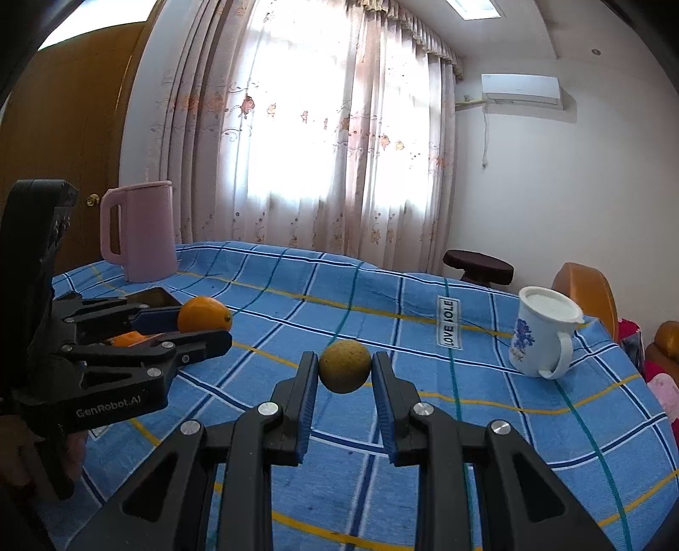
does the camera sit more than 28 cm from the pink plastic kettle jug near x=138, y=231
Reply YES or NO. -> YES
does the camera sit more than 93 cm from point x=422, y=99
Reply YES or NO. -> YES
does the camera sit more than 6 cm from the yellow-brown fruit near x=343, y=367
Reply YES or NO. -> YES
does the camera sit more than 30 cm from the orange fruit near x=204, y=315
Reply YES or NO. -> NO
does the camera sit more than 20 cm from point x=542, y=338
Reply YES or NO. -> YES
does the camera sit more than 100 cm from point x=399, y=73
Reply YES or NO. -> YES
